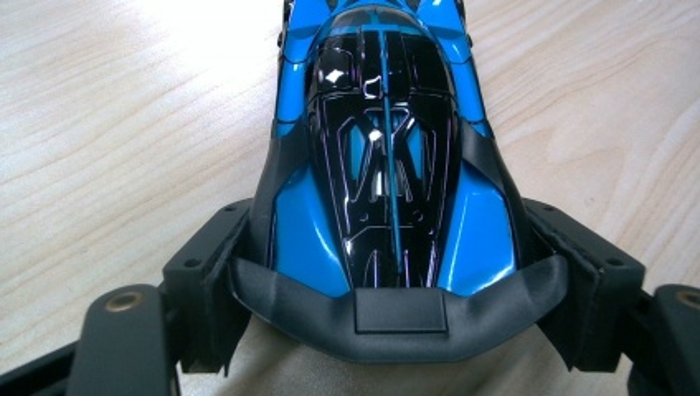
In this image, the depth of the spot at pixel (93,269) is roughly 10.6 centimetres.
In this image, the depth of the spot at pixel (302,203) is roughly 7.4 centimetres.
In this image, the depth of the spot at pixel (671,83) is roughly 14.6 centimetres.
